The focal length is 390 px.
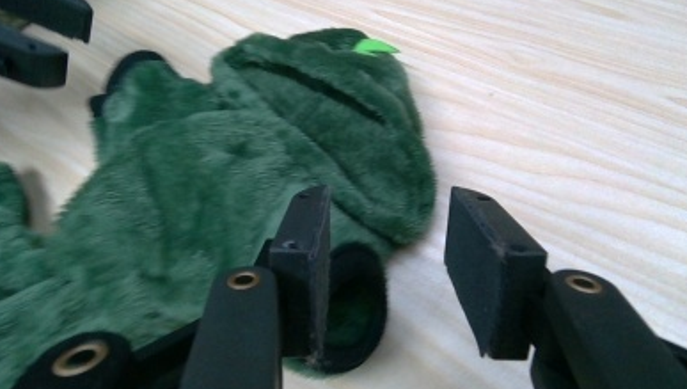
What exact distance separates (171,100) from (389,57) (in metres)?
0.106

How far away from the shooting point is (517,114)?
20.0 cm

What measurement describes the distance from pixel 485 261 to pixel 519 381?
0.300 feet

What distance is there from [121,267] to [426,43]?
202 millimetres

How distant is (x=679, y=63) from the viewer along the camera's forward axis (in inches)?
7.97

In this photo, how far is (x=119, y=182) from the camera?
0.160m

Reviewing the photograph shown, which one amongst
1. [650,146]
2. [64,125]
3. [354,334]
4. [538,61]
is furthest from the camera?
[64,125]

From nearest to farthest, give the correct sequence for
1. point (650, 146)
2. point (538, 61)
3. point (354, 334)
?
point (354, 334) → point (650, 146) → point (538, 61)

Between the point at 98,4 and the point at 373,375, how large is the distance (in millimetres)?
345

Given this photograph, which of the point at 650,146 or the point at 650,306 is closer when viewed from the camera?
the point at 650,306

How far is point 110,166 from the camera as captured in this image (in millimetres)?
165

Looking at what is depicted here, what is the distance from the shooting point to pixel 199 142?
0.164 meters

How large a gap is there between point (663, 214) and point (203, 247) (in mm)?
193

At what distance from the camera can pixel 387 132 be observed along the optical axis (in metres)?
0.172

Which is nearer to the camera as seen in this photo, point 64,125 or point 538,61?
point 538,61

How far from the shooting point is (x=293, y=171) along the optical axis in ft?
0.528

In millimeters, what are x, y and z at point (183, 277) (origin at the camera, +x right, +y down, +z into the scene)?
(-59, 31, 143)

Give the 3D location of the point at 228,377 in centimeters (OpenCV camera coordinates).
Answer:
(-1.4, 2.2, 4.8)

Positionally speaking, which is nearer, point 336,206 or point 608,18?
point 336,206

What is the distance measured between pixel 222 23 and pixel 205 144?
0.150 m

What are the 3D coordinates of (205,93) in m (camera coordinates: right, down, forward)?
(-0.065, -0.048, 0.182)

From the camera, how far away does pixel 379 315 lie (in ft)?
0.432

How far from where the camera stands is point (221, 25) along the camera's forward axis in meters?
0.272
